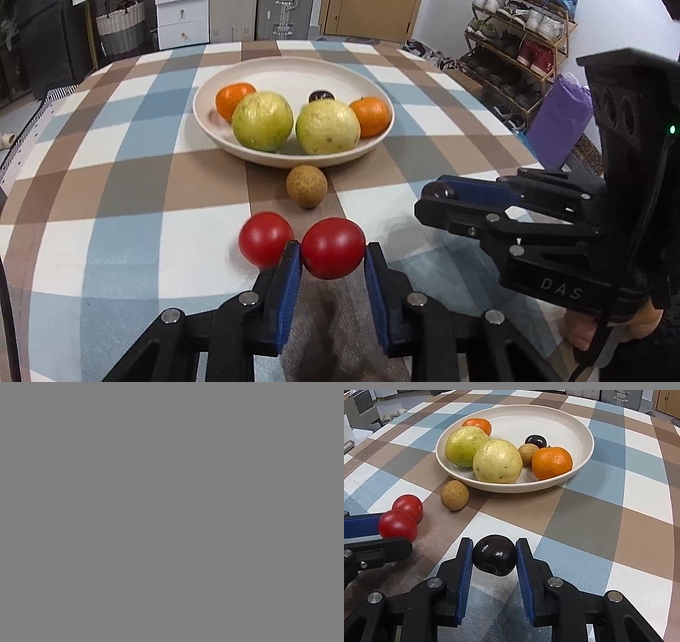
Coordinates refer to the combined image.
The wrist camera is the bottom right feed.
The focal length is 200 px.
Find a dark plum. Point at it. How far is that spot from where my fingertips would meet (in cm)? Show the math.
Where the fingertips would meet: pixel (495, 551), depth ≈ 12.9 cm
Dark plum: pixel (535, 441), depth ≈ 22.0 cm
Forward = object depth - fingertip depth = 22.0 - 12.9 = 9.1 cm
Right of the fingertips ≈ 4.7 cm
Down from the fingertips ≈ -10.0 cm
Straight-line distance = √(forward² + right² + down²) = √(9.1² + 4.7² + (-10.0)²) = 14.3 cm
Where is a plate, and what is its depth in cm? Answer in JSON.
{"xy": [588, 441], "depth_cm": 21.4}
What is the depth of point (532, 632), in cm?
10.8
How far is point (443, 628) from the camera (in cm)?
11.6
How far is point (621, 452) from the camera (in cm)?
22.7
